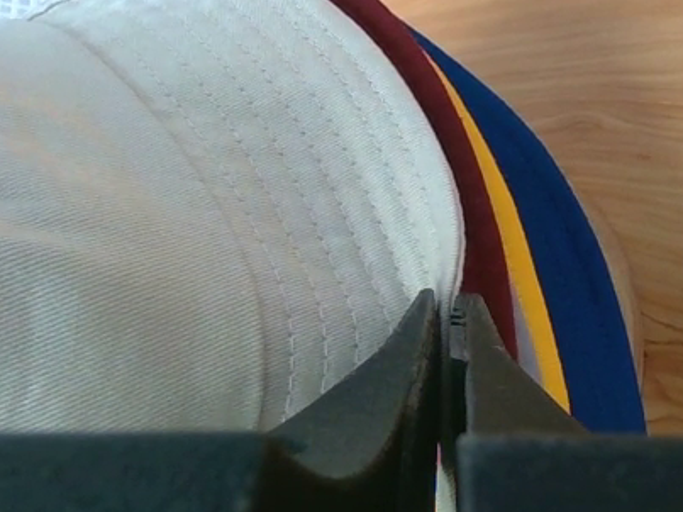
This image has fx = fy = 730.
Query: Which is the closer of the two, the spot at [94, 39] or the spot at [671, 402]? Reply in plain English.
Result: The nearer one is the spot at [94, 39].
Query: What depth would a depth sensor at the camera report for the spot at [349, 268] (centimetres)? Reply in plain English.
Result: The depth is 15.0 cm.
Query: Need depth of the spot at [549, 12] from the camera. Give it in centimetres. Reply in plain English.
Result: Its depth is about 27.4 cm.
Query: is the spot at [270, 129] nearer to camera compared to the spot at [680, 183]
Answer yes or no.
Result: Yes.
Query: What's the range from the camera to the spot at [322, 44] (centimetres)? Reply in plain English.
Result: Around 16.1 cm.
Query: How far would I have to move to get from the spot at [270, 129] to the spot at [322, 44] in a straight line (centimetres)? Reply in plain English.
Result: My estimate is 2.2 cm.
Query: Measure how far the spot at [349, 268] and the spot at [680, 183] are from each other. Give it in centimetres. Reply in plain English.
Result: 13.3 cm or so.
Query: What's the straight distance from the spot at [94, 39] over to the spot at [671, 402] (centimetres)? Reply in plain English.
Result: Best guess: 19.5 cm.
